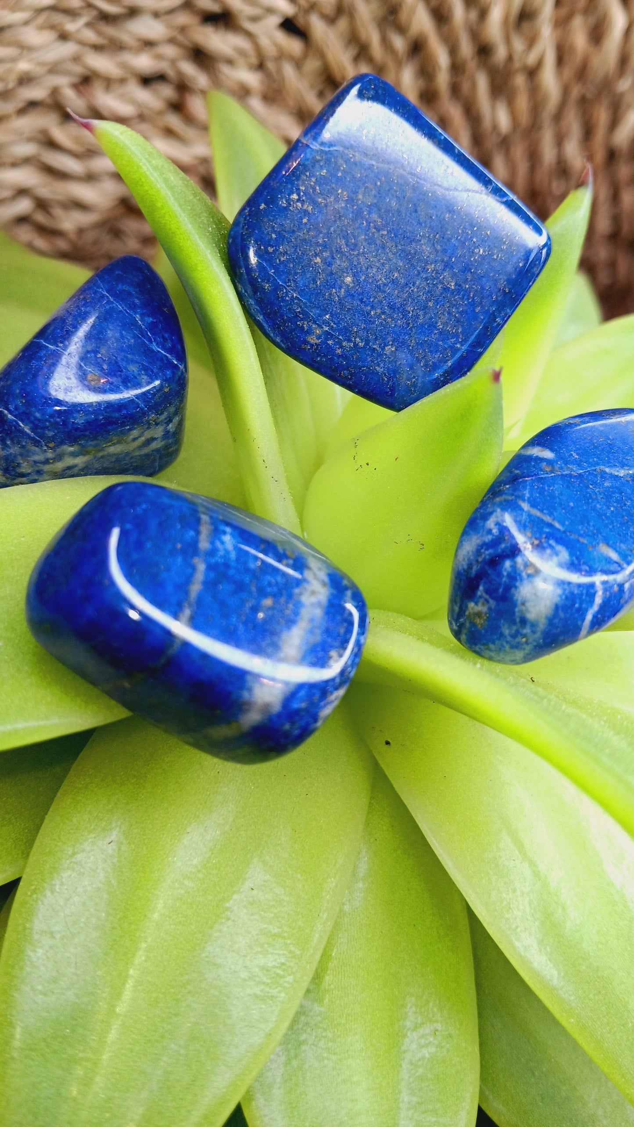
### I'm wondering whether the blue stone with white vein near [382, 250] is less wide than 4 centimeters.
Yes

